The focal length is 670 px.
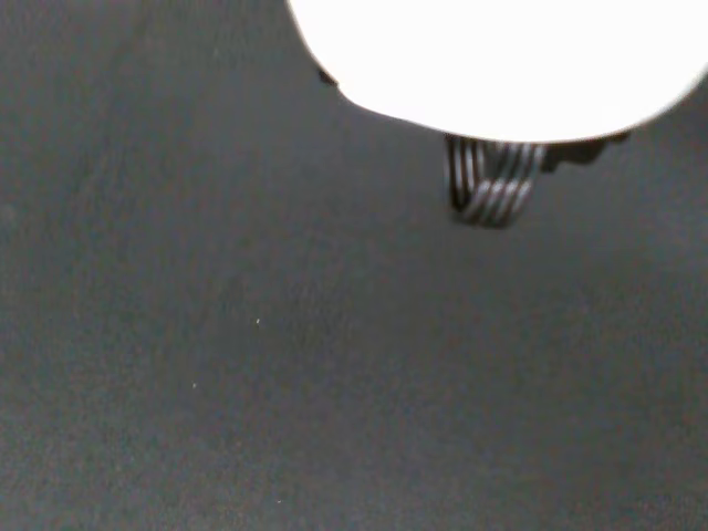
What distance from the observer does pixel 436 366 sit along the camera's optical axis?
0.703 feet

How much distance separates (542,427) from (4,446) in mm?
175

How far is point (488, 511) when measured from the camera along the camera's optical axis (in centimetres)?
20.5

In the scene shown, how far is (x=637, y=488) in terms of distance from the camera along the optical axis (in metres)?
0.201

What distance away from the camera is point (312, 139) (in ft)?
0.764

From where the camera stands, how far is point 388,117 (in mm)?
231

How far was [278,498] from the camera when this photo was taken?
212 mm

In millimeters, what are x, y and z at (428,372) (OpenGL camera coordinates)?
(23, -34, -214)

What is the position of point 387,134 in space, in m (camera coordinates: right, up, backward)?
(0.011, 0.045, -0.230)

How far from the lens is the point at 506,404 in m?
0.210

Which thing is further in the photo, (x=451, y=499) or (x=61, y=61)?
(x=61, y=61)

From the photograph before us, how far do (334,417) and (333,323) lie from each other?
0.030 metres

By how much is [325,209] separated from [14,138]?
0.386ft

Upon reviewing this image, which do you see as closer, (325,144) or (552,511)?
(552,511)

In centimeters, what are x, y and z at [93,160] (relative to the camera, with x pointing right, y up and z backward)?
(-9.3, 3.7, -24.1)

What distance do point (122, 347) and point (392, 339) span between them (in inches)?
3.57

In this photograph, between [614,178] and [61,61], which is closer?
[614,178]

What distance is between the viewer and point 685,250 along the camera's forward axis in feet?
0.695

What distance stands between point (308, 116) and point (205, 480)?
0.126 m

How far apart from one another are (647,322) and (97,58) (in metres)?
0.209

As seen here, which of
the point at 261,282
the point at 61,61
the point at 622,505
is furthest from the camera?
the point at 61,61

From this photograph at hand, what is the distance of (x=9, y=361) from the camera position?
0.231 meters

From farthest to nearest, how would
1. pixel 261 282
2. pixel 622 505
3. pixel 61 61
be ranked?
pixel 61 61, pixel 261 282, pixel 622 505
